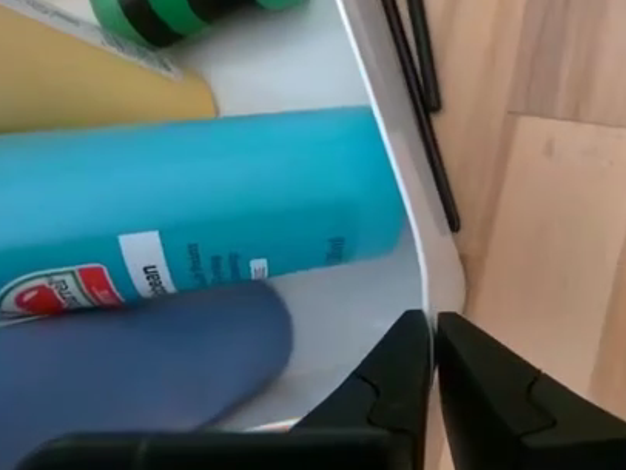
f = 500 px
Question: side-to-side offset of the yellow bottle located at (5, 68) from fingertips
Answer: left by 11.4 centimeters

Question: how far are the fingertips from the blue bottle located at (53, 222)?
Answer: about 9.0 centimeters

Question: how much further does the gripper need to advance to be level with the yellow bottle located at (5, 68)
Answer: about 4.6 centimeters

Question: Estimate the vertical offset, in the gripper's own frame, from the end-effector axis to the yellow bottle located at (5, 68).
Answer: up by 5.6 centimeters

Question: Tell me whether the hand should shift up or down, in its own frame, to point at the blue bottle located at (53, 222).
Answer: up

